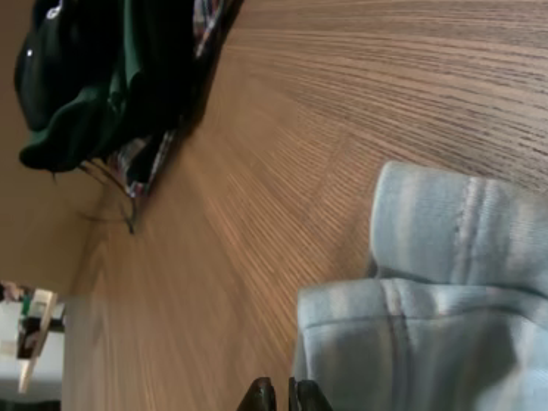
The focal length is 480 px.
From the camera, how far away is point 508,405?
0.114 metres

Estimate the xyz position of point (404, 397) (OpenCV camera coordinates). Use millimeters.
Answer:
(37, 54, 130)

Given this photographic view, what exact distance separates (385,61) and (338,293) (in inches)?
4.66

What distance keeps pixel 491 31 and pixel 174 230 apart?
0.305 metres

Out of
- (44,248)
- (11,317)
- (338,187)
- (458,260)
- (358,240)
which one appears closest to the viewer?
(458,260)

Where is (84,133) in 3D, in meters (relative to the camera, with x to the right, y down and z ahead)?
(-0.182, -0.069, 0.470)

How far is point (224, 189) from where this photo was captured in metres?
0.332

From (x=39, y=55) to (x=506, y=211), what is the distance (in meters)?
0.446

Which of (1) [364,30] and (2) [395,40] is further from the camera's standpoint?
(1) [364,30]

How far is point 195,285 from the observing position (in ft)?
1.095

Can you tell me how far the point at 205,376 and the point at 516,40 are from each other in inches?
9.15

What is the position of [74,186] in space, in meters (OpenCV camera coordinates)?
(-0.326, -0.030, 0.796)

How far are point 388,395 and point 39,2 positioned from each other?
471mm

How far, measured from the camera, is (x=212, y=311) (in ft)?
0.964

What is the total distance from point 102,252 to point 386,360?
0.604m

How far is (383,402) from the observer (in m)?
0.131

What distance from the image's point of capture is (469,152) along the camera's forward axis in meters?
0.153

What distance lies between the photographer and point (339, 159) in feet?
0.716

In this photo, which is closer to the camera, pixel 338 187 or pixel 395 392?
pixel 395 392

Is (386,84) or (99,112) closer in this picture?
(386,84)

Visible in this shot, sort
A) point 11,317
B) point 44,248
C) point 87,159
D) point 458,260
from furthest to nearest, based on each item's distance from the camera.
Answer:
point 11,317 > point 44,248 > point 87,159 > point 458,260

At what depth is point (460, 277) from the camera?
0.407 ft

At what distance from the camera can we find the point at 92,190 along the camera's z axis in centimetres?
81.0
